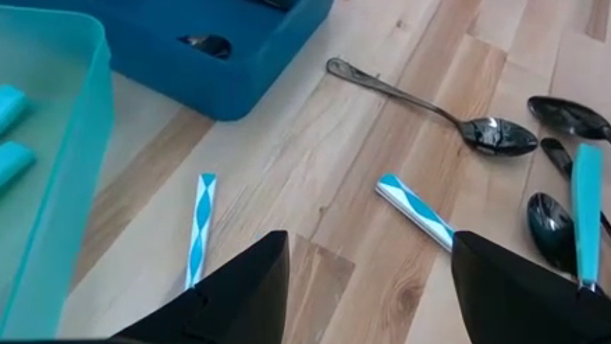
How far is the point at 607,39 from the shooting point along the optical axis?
44.1 centimetres

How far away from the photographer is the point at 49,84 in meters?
0.31

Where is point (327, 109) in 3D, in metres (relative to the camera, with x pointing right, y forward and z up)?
(0.018, 0.343, 0.047)

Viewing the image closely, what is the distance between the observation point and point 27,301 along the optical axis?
7.69 inches

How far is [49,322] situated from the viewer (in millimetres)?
226

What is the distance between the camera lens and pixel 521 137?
32.9 cm

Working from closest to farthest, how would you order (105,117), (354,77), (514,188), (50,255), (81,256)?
(50,255)
(81,256)
(105,117)
(514,188)
(354,77)

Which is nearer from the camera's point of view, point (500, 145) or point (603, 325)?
point (603, 325)

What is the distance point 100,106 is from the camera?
0.28 m

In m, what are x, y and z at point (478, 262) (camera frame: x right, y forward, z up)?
(0.035, 0.088, -0.018)

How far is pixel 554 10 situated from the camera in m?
0.46

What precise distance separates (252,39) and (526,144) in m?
0.23

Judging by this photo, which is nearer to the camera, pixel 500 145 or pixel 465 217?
pixel 465 217

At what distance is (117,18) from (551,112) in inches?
12.91

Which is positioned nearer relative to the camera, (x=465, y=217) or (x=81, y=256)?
(x=81, y=256)

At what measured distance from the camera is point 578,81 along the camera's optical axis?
39.9cm

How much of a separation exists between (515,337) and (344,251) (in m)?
0.21

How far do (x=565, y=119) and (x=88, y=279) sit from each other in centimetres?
36.1

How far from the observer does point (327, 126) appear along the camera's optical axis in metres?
0.33

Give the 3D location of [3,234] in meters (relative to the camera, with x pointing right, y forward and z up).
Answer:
(-0.169, 0.260, -0.035)

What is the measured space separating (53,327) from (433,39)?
35.8cm

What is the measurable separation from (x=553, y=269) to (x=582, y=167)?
0.269 feet

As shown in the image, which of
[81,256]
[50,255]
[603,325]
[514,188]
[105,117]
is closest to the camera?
[603,325]
